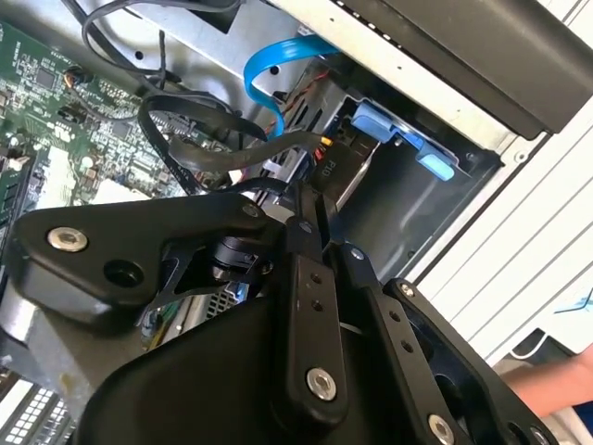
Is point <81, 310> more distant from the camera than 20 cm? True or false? false
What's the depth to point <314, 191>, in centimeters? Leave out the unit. 16.1
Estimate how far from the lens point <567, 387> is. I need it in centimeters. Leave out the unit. 57.6
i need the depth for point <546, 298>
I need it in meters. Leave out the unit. 0.394
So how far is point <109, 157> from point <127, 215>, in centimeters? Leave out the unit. 24.0
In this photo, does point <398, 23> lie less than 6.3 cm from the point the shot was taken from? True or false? false
